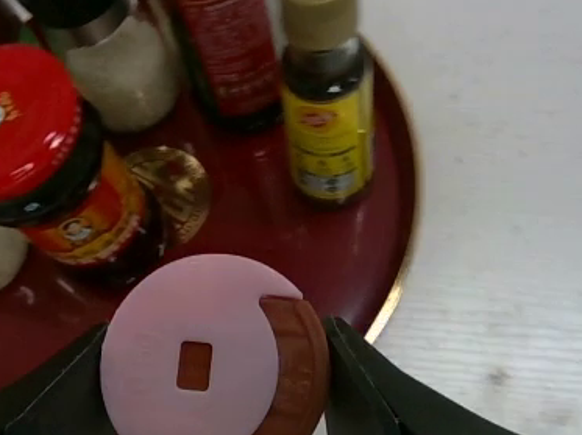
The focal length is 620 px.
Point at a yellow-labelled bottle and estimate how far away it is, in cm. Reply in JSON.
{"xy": [326, 61], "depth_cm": 23.1}
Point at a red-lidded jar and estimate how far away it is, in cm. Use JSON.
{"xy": [11, 144], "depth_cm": 22.4}
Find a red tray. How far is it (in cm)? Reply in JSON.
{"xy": [344, 256], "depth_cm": 32.6}
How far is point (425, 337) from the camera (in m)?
0.310
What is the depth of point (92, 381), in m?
0.116
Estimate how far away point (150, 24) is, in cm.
33.6
